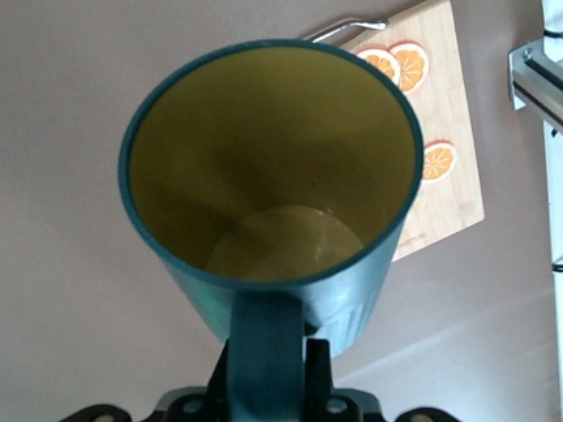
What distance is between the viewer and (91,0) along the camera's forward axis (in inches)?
16.13

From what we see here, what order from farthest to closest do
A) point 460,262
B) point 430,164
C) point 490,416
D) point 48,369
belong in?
1. point 490,416
2. point 460,262
3. point 48,369
4. point 430,164

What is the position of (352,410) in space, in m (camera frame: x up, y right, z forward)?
(-0.046, 0.017, 0.118)

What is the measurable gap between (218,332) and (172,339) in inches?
22.83

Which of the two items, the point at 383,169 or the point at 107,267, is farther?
the point at 107,267

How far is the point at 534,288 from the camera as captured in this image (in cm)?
86.2

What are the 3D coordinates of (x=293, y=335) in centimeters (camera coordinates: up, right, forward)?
(-2.9, 0.3, 11.8)

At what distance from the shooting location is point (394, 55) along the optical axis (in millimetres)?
484

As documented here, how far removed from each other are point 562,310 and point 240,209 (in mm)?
948

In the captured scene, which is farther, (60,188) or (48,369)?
(48,369)

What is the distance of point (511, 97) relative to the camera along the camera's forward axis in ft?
1.867

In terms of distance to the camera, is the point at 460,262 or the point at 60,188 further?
the point at 460,262

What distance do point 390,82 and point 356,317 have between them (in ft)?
0.230

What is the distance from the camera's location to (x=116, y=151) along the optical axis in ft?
1.653

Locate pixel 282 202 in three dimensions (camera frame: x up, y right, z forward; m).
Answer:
(0.003, 0.000, 0.200)

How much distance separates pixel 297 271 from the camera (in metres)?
0.191

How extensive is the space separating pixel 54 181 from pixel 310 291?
456 millimetres

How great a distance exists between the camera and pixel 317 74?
5.91 inches

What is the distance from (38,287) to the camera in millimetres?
594

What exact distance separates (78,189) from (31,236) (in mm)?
80

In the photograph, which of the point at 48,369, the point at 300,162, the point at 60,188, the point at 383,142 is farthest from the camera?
the point at 48,369

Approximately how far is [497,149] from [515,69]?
0.117 meters

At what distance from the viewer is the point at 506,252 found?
0.771m
